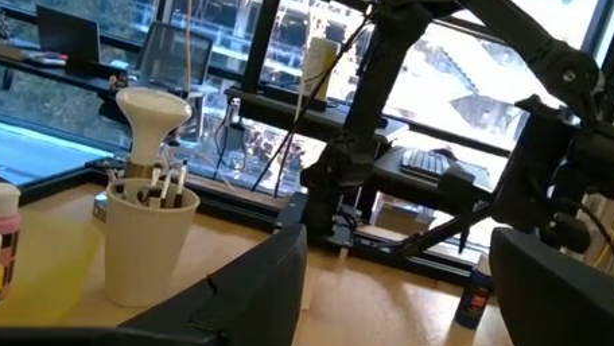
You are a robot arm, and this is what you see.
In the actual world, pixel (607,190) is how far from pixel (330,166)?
14.4 in.
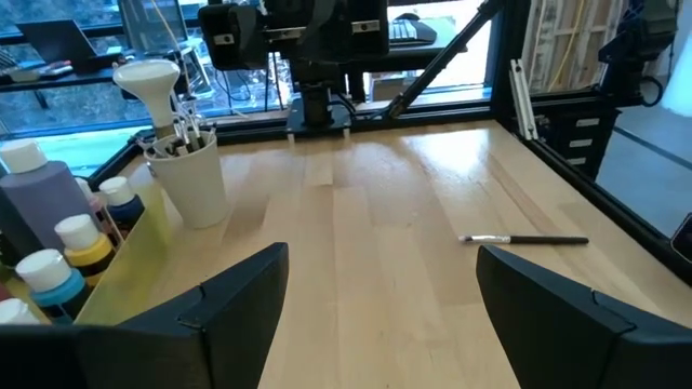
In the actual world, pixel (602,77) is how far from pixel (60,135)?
160.2 in.
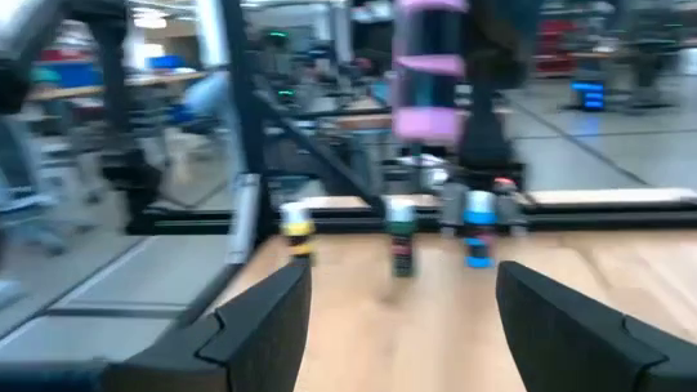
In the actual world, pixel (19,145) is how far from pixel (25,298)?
42.9 in.
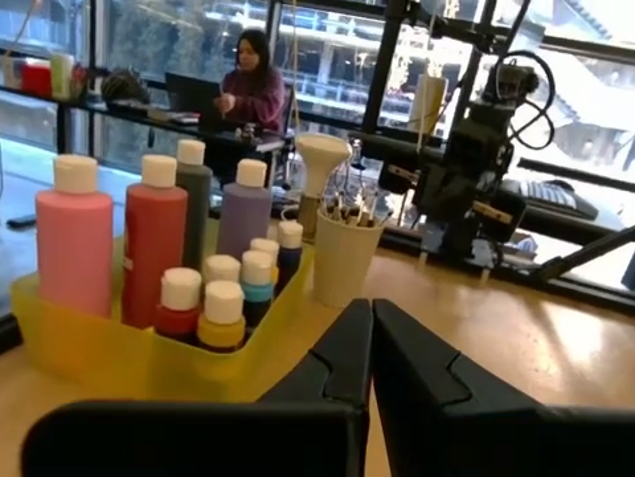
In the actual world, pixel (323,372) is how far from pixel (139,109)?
92.2 in.
